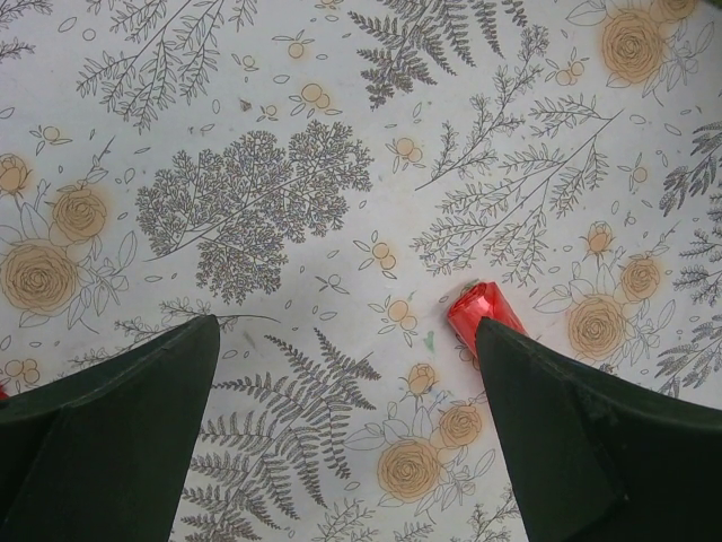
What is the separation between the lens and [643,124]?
0.270 m

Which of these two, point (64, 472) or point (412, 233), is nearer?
point (64, 472)

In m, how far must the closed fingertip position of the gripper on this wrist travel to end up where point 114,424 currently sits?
0.079

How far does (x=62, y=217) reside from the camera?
0.235 m

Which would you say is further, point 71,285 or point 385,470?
point 385,470

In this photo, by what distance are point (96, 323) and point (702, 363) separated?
1.234ft

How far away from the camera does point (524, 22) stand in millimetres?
255

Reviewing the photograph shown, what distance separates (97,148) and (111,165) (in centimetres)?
1.1

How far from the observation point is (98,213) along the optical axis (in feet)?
0.778

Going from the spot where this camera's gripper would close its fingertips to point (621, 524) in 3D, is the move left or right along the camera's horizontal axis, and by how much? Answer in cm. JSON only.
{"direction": "right", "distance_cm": 4.6}

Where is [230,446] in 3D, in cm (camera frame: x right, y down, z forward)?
(-7.1, 10.0, 25.6)

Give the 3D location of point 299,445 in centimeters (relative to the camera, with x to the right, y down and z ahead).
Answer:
(-3.1, 10.1, 26.1)

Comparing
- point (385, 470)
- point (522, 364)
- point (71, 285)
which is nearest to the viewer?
point (522, 364)

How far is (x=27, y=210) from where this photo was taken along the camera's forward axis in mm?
233

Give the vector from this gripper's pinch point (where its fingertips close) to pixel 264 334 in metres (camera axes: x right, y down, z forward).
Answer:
(-0.049, 0.016, 0.104)

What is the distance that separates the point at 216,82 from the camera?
23.9cm

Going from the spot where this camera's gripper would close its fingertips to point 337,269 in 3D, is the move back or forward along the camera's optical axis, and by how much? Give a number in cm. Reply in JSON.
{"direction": "forward", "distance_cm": 10.5}

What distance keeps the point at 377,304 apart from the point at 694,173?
0.715 feet

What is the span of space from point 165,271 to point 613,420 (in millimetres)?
227

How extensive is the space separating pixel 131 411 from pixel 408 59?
0.760 feet

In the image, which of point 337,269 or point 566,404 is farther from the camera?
point 337,269

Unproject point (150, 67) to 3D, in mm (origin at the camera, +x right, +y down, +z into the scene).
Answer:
(-108, -111, 234)

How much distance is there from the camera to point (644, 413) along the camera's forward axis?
0.071 m

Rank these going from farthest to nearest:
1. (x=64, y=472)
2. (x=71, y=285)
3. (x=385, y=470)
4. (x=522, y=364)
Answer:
(x=385, y=470), (x=71, y=285), (x=522, y=364), (x=64, y=472)

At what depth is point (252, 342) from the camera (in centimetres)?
25.3

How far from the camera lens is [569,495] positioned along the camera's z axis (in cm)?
8.8

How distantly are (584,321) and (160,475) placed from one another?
25.7 centimetres
